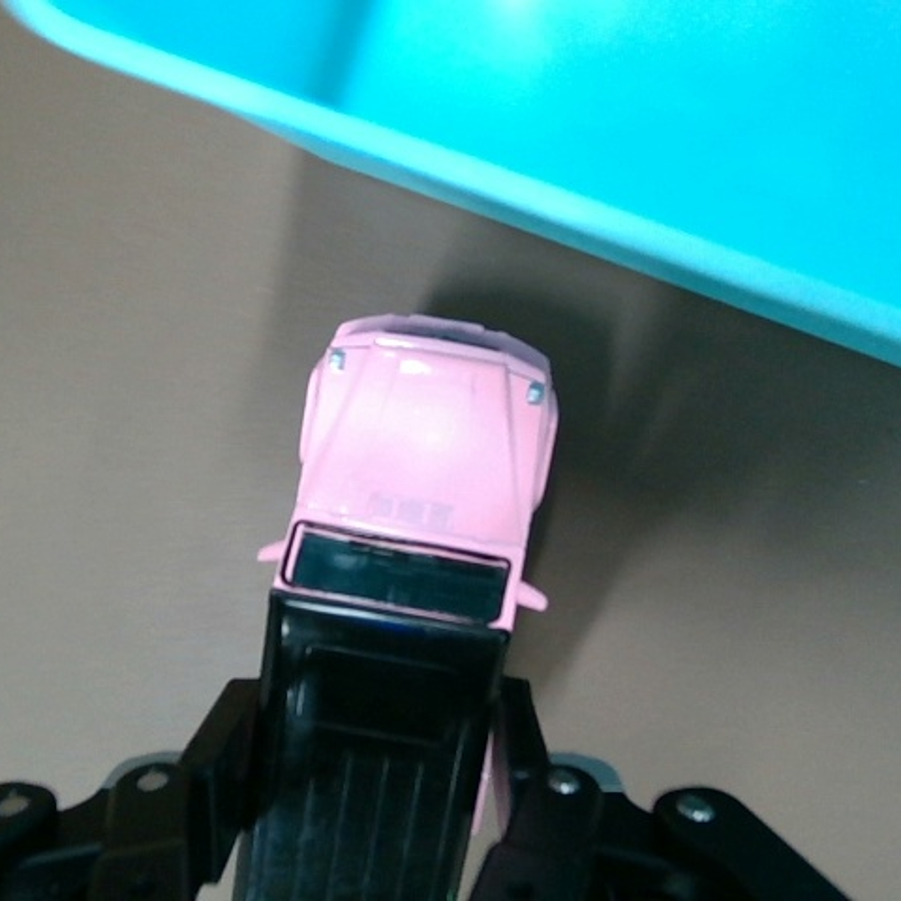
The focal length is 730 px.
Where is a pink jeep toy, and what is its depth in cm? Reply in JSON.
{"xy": [430, 417], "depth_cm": 13.5}
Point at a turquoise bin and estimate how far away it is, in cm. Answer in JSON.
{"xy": [802, 160], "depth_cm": 17.7}
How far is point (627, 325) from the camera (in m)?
0.190
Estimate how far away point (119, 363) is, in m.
0.213
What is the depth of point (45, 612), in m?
0.230
